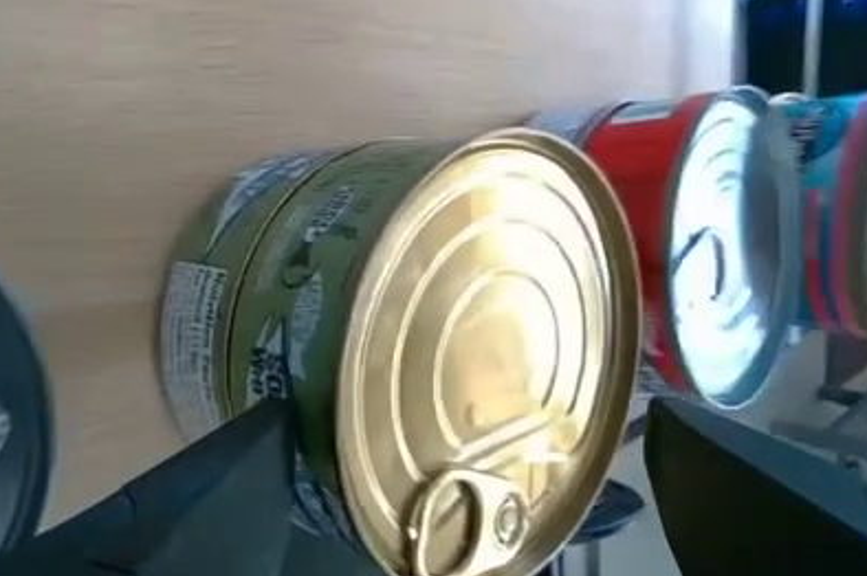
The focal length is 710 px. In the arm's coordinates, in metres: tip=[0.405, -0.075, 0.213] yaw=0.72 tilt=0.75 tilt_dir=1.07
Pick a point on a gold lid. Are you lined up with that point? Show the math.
Gold lid: pixel (500, 357)
Where the gripper would land if lowered vertically: (422, 405)
Gap right in the image ≈ 0.020 m
Gap up in the image ≈ 0.006 m
Image right, in the arm's axes = (cos(yaw), sin(yaw)) = (cos(0.72), sin(0.72)) = (0.752, 0.659)
Image up, in the arm's axes = (-sin(yaw), cos(yaw)) = (-0.659, 0.752)
Move = gap right × image right + gap up × image up = 0.020 × (0.752, 0.659) + 0.006 × (-0.659, 0.752) = (0.011, 0.018) m
Target = tip + move = (0.405, -0.075) + (0.011, 0.018) = (0.416, -0.057) m
Distance to move = √(0.011² + 0.018²) = 0.021 m
Lined up (within 0.02 m)? 0.021 ≥ 0.02, so no
